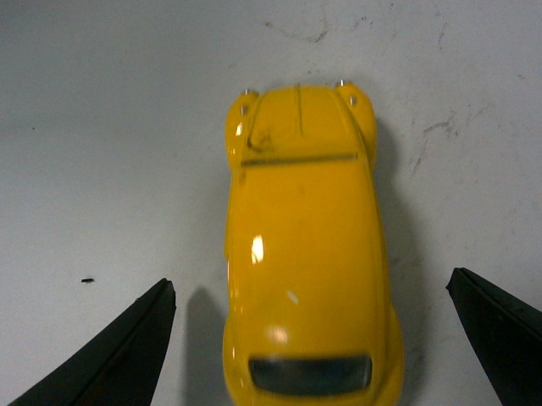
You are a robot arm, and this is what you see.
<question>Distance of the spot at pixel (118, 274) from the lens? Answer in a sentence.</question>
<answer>From the lens, the spot at pixel (118, 274) is about 4.4 inches away.</answer>
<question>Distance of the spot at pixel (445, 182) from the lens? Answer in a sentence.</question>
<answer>From the lens, the spot at pixel (445, 182) is about 4.6 inches away.</answer>
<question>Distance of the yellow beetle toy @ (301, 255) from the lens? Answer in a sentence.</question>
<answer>From the lens, the yellow beetle toy @ (301, 255) is about 3.1 inches away.</answer>
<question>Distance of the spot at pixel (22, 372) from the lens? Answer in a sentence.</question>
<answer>From the lens, the spot at pixel (22, 372) is about 4.2 inches away.</answer>
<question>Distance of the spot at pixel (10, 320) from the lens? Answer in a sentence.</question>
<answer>From the lens, the spot at pixel (10, 320) is about 4.4 inches away.</answer>
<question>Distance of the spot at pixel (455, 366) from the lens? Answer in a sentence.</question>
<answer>From the lens, the spot at pixel (455, 366) is about 3.8 inches away.</answer>
